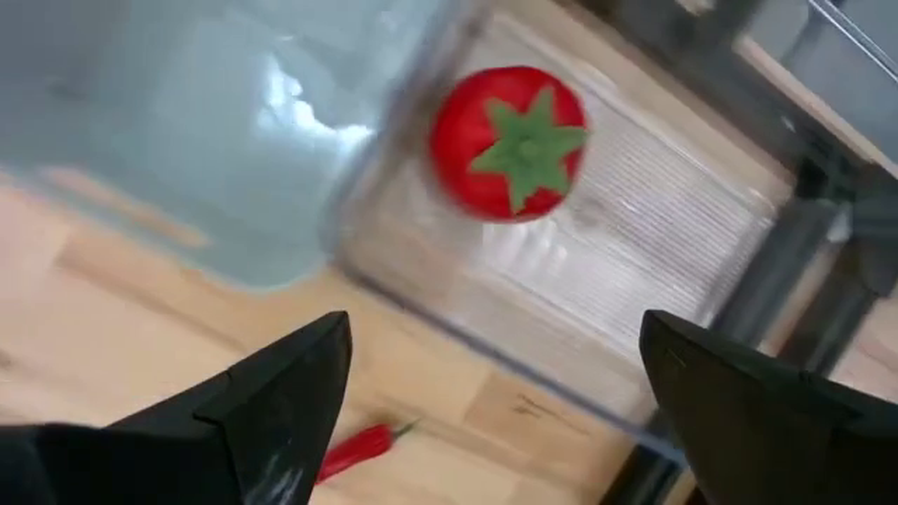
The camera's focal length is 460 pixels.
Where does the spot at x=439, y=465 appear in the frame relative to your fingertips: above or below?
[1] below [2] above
1
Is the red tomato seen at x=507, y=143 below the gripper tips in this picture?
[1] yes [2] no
2
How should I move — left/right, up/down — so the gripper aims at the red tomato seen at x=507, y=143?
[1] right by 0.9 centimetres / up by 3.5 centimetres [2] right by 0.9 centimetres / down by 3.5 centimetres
1
